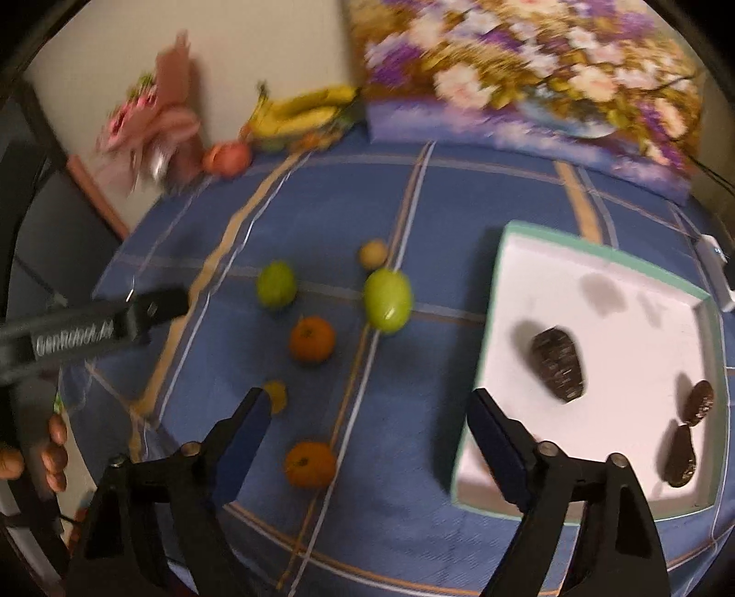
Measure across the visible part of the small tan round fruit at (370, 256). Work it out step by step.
Actual span ≈ 3.0 cm
Edge pixels: (360, 263), (386, 246)
Span in the image = √((386 - 360)² + (263 - 246)²) = 31 px
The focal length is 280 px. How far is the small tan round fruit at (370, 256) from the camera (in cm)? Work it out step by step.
Distance = focal length × actual span / span in the image = 280 × 3.0 / 31 = 27.1 cm
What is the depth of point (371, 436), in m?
0.189
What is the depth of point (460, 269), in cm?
24.3
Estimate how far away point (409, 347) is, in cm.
21.8
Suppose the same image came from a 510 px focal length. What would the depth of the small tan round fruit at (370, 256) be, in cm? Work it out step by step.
Distance = focal length × actual span / span in the image = 510 × 3.0 / 31 = 49.4 cm
